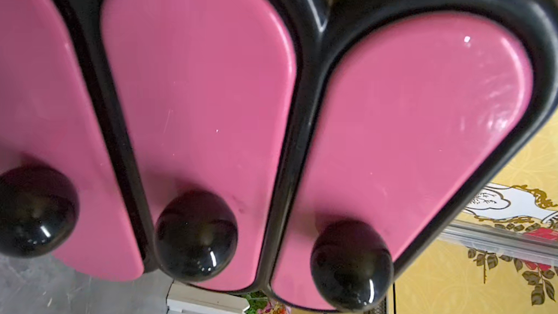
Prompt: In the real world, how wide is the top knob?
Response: ~1.1 in

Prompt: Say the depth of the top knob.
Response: ~4.9 in

